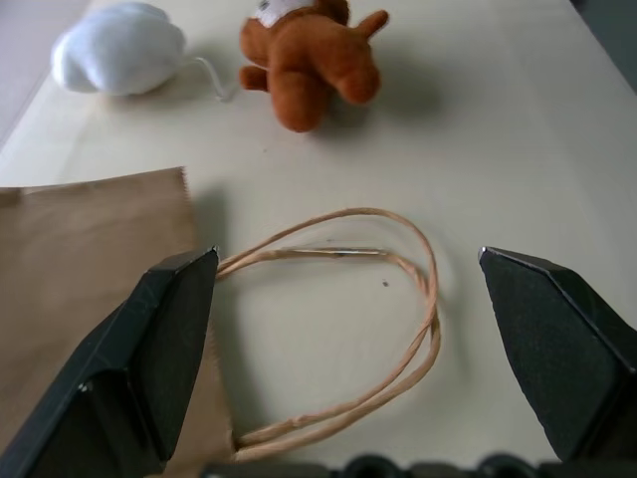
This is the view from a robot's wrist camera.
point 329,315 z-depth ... 16.7 centimetres
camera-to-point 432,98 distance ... 23.0 centimetres
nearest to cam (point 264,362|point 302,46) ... point 264,362
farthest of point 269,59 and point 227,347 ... point 269,59
